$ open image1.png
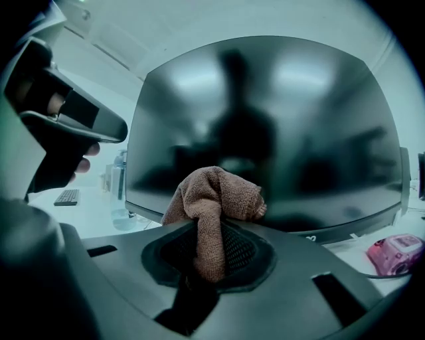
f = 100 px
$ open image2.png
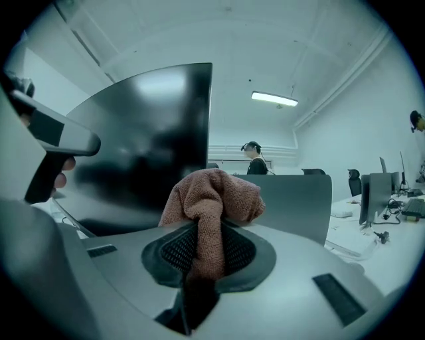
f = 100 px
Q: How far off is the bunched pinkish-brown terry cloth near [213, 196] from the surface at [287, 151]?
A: 3.71 m.
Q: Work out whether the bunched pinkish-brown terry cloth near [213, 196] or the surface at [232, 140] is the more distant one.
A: The surface at [232, 140].
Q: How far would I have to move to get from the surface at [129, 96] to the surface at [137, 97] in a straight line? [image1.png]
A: 0.21 m.
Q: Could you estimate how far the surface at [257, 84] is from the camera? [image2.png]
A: 1.94 m.
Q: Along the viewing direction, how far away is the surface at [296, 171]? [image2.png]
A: 2.89 m.
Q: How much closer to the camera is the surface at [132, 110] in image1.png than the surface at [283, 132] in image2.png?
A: 1.21 m.
